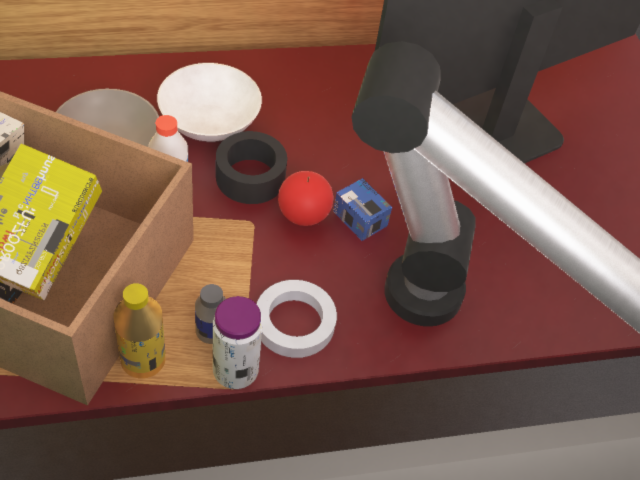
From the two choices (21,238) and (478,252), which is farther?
(478,252)

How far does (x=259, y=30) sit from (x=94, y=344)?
757 millimetres

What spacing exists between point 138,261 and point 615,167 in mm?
835

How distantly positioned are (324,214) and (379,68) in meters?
0.37

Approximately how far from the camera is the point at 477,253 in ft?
4.52

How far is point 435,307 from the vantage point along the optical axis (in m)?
1.27

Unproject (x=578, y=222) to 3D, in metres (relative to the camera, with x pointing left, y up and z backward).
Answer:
(-0.296, 0.020, -1.029)

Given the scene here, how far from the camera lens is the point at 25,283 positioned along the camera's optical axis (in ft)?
3.62

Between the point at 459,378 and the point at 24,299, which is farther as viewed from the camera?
the point at 459,378

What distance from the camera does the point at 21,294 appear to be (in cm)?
125.1

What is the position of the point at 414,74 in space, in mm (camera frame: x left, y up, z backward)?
(-106, 185, -1006)

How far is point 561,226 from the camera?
40.31 inches

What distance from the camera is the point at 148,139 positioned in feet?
4.70

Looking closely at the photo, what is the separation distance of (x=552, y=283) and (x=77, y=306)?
2.289ft

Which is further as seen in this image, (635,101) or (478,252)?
(635,101)

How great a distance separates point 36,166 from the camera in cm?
114.8

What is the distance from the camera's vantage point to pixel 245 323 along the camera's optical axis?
109.6cm
